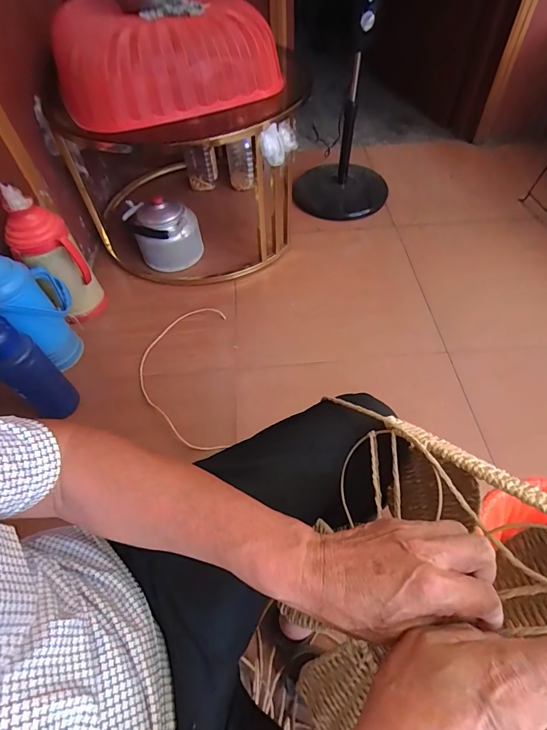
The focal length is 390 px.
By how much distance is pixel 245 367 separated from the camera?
41.28 inches

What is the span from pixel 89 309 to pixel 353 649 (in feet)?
3.514

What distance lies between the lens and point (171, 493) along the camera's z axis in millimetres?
319

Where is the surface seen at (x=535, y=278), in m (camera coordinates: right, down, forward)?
(0.830, -0.275, 1.221)

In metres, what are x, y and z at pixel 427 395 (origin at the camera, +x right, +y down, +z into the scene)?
(0.406, 0.080, 1.019)

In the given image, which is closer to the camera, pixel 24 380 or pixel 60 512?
pixel 60 512

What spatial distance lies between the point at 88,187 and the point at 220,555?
4.158 feet

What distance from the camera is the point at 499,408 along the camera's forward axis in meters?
0.984

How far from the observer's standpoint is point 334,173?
1.458 m

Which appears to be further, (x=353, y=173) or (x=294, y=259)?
(x=353, y=173)

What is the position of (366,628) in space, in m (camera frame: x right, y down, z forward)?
(0.065, 0.185, 0.271)

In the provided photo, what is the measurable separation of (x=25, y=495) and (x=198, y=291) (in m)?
0.975

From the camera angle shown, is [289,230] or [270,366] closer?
[270,366]

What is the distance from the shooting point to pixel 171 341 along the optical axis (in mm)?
1126

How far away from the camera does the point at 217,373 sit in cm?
102.8

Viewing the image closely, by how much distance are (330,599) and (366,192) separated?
1.490 m

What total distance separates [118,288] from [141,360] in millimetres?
317

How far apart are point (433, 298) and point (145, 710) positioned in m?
1.167

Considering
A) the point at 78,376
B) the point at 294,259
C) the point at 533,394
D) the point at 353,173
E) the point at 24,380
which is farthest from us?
the point at 353,173

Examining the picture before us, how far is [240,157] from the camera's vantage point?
1515mm

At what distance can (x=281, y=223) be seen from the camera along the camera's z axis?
132.5 centimetres

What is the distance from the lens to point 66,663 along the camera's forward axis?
0.282 meters

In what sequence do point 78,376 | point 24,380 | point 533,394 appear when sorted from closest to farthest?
point 24,380, point 533,394, point 78,376
